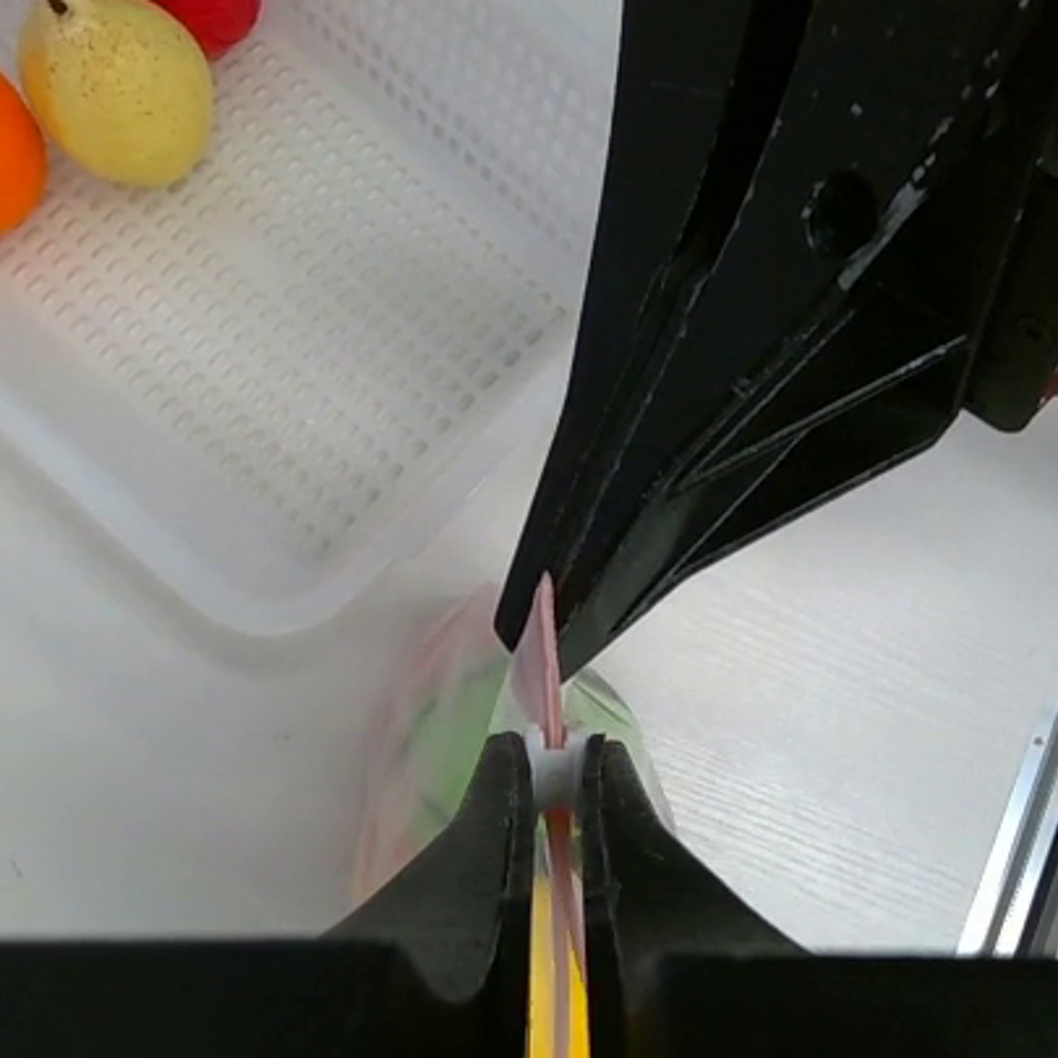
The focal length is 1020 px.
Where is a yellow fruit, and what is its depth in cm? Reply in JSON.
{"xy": [118, 84], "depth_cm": 40.6}
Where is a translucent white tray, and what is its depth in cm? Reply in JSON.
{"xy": [270, 364], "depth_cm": 46.8}
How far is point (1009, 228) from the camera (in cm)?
12.4
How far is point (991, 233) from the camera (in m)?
0.127
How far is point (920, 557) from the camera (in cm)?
48.8
